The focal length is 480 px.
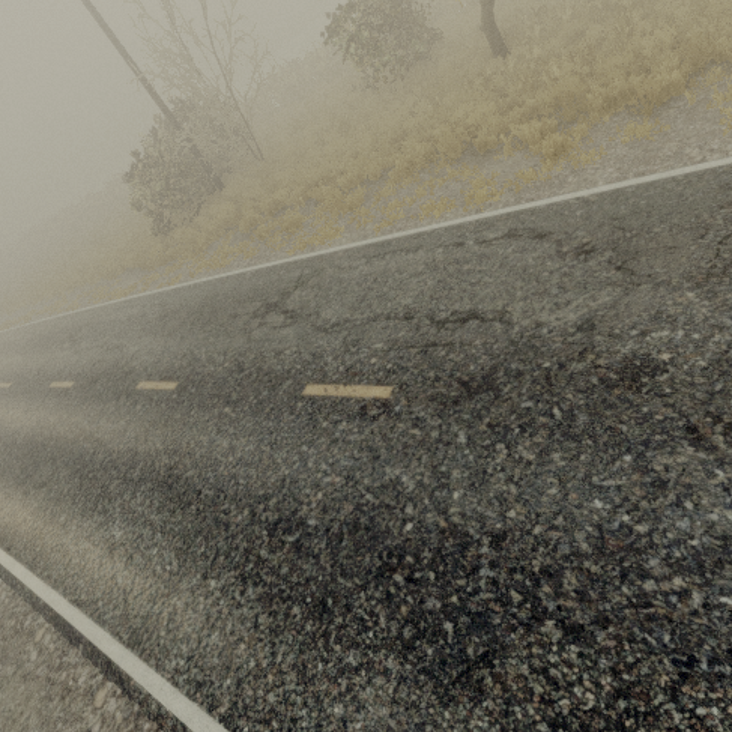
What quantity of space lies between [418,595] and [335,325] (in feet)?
14.2

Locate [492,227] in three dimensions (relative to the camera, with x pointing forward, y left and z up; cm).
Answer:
(727, -192, 214)

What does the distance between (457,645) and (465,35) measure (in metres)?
18.4

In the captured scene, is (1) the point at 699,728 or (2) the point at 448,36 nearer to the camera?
(1) the point at 699,728

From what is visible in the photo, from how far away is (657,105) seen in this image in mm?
7384

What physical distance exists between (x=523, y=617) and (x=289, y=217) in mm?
11467

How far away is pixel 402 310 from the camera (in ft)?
22.7

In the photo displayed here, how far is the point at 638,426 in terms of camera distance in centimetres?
414

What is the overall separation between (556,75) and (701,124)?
3685 millimetres

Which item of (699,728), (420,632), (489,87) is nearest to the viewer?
(699,728)

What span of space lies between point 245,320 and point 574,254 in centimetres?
608

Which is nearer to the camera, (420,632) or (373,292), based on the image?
(420,632)

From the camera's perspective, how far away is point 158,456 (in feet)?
25.5

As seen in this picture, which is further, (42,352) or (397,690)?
(42,352)

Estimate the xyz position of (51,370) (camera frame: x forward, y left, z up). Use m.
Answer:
(13.91, 9.27, -0.08)

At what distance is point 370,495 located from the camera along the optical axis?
5117 millimetres

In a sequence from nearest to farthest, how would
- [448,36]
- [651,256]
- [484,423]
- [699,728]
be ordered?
1. [699,728]
2. [484,423]
3. [651,256]
4. [448,36]

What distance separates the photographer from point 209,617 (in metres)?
5.27

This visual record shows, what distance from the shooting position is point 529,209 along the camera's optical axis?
7.11 m

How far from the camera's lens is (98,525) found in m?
7.45

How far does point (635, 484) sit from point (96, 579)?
6.68 metres

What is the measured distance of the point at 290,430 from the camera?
21.2 feet

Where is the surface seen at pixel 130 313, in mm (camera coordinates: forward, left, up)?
(13903, 6990, 1607)
